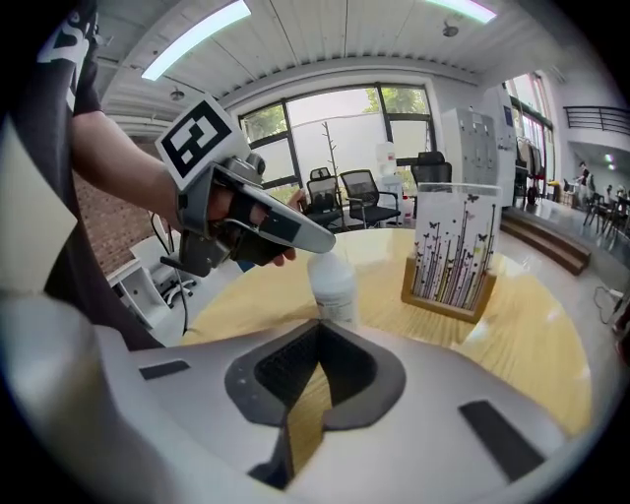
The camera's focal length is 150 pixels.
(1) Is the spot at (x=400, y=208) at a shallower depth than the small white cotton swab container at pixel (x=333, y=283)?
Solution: no
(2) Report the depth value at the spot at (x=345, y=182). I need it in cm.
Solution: about 183.4 centimetres
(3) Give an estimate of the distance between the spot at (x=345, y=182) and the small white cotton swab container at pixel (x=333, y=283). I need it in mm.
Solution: about 1948 millimetres
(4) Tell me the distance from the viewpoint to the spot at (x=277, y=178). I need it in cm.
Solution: about 267.9 centimetres
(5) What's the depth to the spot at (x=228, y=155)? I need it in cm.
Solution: about 10.2 centimetres
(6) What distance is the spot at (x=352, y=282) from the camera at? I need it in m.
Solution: about 0.131 metres
